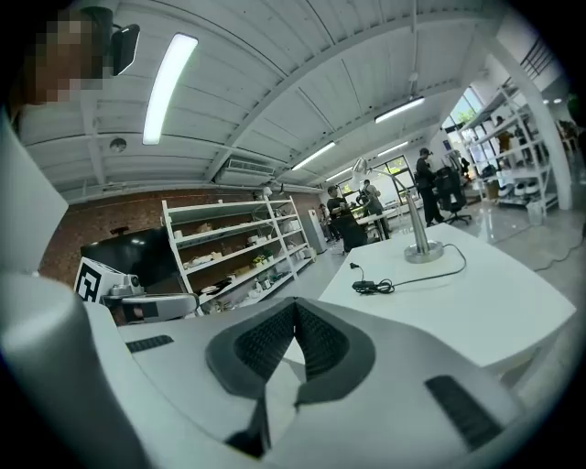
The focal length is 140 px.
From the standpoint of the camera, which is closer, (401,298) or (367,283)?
(401,298)

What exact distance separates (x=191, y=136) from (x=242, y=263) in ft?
8.067

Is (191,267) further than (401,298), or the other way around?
(191,267)

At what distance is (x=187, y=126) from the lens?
4.564 feet

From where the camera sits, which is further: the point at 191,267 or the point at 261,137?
the point at 261,137

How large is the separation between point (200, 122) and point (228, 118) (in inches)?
15.98

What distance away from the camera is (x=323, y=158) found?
407.9 centimetres

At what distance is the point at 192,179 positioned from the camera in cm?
257.8

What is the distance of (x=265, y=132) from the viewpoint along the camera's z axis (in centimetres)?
222.2

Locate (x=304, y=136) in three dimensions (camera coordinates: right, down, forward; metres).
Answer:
(0.213, -2.098, 2.721)

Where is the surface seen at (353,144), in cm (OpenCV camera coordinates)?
(176.9, -261.8, 357.3)

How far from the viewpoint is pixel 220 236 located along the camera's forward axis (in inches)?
98.95

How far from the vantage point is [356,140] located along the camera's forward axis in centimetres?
338.2

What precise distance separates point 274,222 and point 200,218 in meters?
1.489

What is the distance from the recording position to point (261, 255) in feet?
10.311

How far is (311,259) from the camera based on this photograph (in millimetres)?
3982

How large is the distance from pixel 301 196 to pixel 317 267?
289.6 centimetres

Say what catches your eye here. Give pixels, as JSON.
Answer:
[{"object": "white table", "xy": [476, 312]}]
